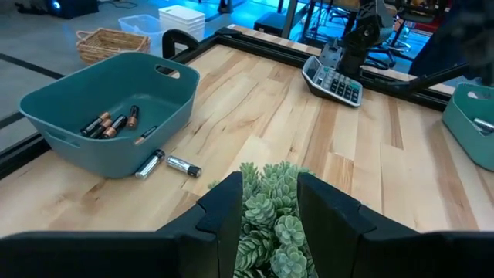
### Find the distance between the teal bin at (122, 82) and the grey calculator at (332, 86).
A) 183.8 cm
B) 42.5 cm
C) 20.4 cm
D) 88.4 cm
B

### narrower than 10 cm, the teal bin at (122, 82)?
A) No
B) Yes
A

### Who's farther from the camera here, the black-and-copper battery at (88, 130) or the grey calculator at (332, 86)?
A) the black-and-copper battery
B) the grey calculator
B

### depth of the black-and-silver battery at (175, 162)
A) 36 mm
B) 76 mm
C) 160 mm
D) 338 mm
D

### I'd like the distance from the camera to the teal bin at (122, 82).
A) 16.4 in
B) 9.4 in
A

